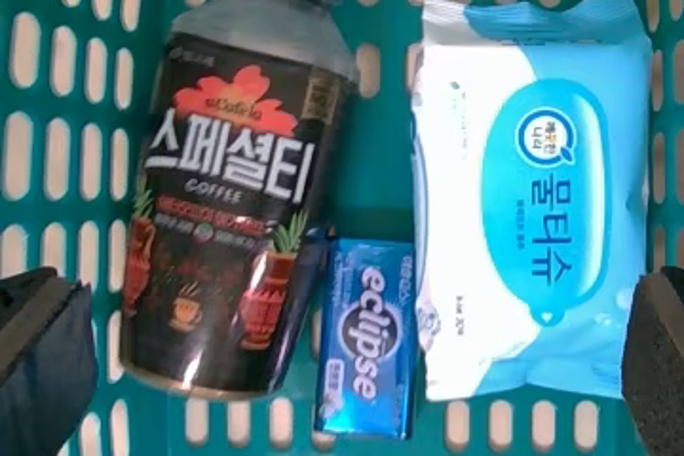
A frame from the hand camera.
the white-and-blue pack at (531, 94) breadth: 8 centimeters
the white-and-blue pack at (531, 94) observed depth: 26 centimeters
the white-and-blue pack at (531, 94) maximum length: 14 centimeters
